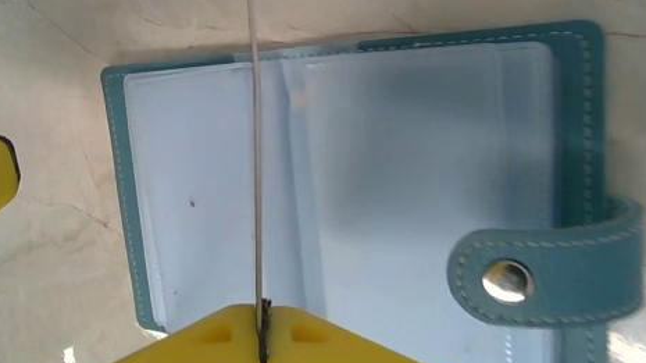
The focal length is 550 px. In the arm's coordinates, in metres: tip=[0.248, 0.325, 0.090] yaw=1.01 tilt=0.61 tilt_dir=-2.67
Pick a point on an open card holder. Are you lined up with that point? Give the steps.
Open card holder: at (414, 171)
Where the gripper would land, going straight down: (391, 222)
Gap right in the image: about 0.006 m
Gap up in the image: about 0.015 m
Image right, in the arm's axes = (cos(yaw), sin(yaw)) = (cos(1.01), sin(1.01)) = (0.532, 0.847)
Image up, in the arm's axes = (-sin(yaw), cos(yaw)) = (-0.847, 0.532)
Move = gap right * image right + gap up * image up = 0.006 * (0.532, 0.847) + 0.015 * (-0.847, 0.532) = (-0.010, 0.013) m
Target = tip + move = (0.248, 0.325) + (-0.010, 0.013) = (0.238, 0.338) m
Length of the move = sqrt((-0.010)^2 + 0.013^2) = 0.016 m
Lined up (within 0.02 m)? 0.016 < 0.02, so yes
